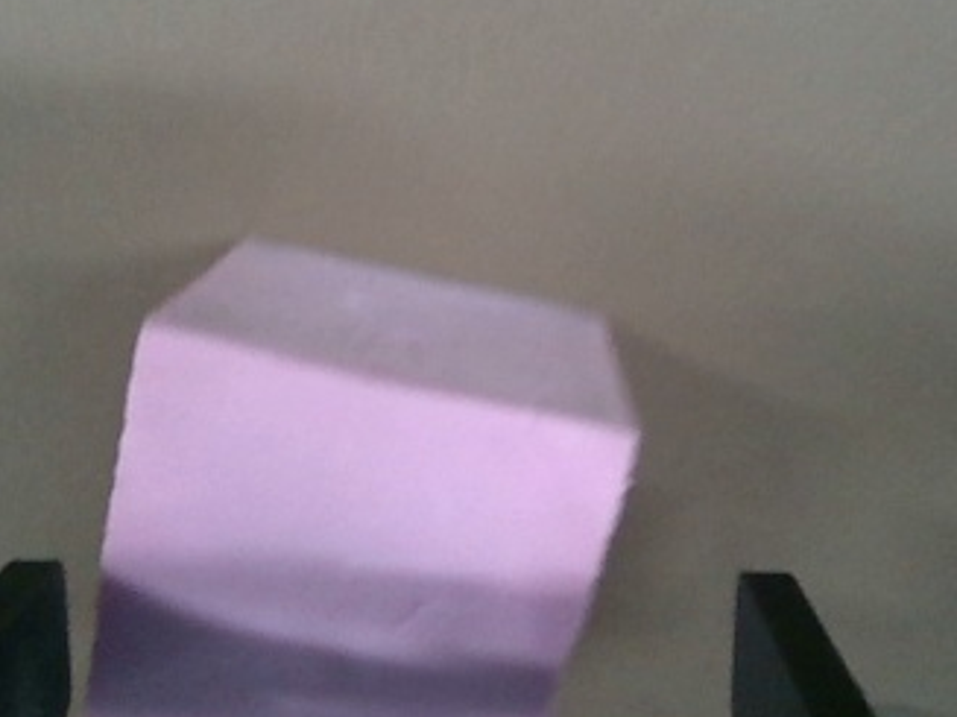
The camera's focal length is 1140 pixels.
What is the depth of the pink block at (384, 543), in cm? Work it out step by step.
Physical span: about 6.2 cm
Edge pixels: (115, 484), (592, 590)
Span in pixels = sqrt((592 - 115)^2 + (590 - 484)^2) = 489 px
Depth = focal length * physical span / span in pixels = 1140 * 6.2 / 489 = 14.5 cm
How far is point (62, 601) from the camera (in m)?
0.149
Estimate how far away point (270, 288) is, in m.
0.171
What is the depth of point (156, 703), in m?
0.149
